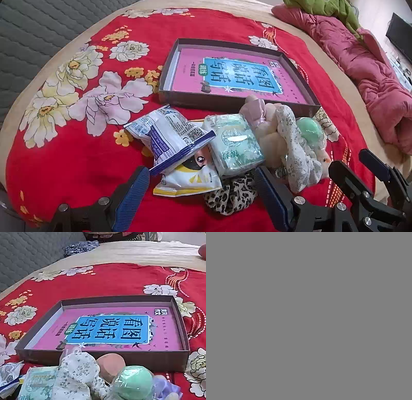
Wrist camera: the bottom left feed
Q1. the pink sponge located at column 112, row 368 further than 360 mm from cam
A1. no

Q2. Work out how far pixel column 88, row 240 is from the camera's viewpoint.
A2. about 193.4 cm

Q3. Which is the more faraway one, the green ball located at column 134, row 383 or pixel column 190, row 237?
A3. pixel column 190, row 237

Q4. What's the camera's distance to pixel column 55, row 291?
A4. about 61.9 cm

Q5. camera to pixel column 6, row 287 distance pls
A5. about 84.2 cm

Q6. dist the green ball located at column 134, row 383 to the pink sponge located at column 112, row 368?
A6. about 6.8 cm

